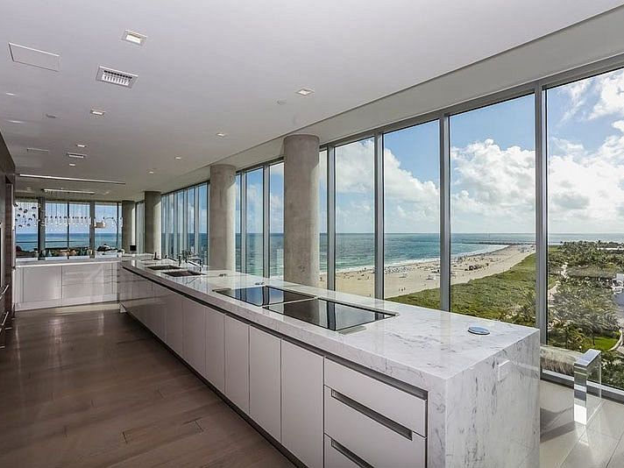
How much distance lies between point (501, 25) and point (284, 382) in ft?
8.31

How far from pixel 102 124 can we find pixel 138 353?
2659mm

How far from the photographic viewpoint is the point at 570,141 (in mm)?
3538

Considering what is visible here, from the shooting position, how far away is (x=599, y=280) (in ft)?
11.1

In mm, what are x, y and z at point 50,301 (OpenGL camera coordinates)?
(-4990, -1294, -6936)

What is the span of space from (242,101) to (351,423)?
290 centimetres

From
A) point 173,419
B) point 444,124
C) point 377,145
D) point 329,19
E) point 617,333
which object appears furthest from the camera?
point 377,145

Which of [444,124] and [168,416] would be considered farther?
[444,124]

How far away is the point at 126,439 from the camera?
8.24 feet

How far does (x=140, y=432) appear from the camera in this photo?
102 inches

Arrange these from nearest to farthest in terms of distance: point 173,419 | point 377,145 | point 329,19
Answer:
1. point 329,19
2. point 173,419
3. point 377,145

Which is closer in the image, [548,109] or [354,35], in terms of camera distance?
[354,35]

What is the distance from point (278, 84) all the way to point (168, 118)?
150 cm

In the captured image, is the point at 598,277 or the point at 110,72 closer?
the point at 110,72

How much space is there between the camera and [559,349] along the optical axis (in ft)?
10.9

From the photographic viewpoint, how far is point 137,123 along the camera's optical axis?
4077 millimetres

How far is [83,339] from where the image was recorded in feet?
16.0

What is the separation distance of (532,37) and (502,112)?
1677mm

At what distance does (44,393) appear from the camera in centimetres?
325

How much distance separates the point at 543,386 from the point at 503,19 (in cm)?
252

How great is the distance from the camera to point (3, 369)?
3.78 metres

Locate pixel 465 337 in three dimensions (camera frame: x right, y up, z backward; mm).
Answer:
(759, -514, -1865)

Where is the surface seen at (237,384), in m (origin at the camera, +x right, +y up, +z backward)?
(-0.56, -1.12, -2.75)
